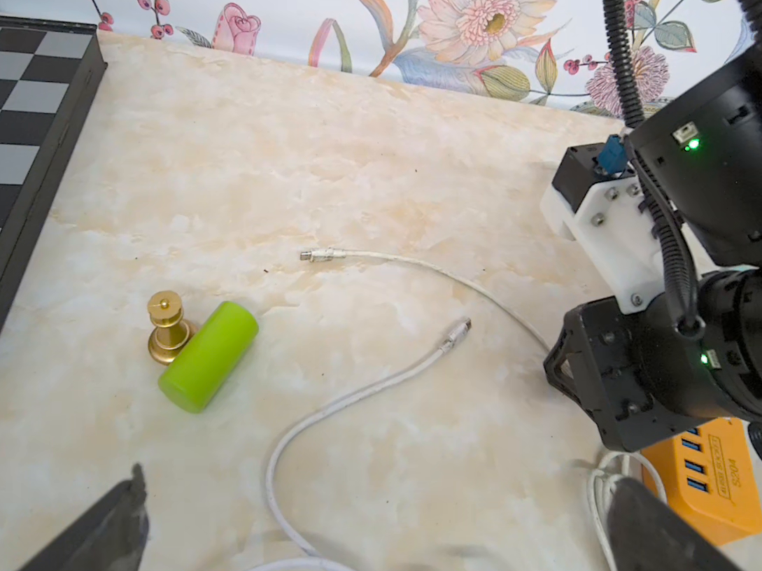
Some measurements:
fingertips to the green cylinder seen at (x=210, y=355), forward component along the approach axis only in meters?

Estimated 0.150 m.

In image terms, is the green cylinder seen at (x=210, y=355) left of the end effector? Return a boolean.

True

